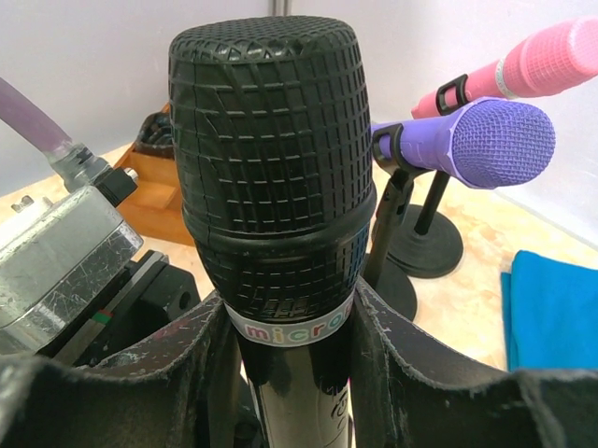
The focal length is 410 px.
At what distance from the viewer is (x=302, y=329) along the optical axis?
96 mm

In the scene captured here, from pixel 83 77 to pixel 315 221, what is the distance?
60.2cm

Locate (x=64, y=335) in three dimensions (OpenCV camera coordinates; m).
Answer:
(-0.077, 0.037, 0.133)

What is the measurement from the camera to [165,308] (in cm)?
15.6

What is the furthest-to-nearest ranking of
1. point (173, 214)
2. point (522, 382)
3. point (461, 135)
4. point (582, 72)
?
1. point (173, 214)
2. point (582, 72)
3. point (461, 135)
4. point (522, 382)

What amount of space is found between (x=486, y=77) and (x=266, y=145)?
0.324 m

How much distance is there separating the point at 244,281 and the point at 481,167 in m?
0.164

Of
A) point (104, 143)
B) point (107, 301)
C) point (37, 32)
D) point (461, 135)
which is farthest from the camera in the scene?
point (104, 143)

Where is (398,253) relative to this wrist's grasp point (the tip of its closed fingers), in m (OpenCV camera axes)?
(0.113, 0.012, 0.305)

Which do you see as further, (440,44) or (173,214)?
(440,44)

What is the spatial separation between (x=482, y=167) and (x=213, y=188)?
17.1 centimetres

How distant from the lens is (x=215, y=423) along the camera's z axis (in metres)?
0.086

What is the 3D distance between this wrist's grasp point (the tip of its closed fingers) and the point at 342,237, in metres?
0.070

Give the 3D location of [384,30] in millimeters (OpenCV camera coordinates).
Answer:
(133, -301, 624)

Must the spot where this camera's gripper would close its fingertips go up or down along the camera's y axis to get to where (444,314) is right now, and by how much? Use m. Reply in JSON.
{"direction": "down", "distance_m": 0.073}

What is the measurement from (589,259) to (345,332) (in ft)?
1.689

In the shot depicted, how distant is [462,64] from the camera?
0.565 metres

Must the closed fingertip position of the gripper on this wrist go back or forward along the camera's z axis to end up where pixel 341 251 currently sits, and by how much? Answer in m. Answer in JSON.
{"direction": "back", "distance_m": 0.065}

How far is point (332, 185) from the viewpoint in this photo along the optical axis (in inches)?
2.98

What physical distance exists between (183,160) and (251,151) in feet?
0.051

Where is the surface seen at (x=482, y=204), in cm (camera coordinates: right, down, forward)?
(24.8, -2.6, 53.8)

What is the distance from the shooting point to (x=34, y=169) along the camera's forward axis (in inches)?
22.50

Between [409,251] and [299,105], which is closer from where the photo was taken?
[299,105]

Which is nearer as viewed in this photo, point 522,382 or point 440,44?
point 522,382

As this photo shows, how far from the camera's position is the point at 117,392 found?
0.043 m

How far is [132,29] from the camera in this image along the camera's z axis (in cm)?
57.0

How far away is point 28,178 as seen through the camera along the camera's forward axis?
1.881 ft
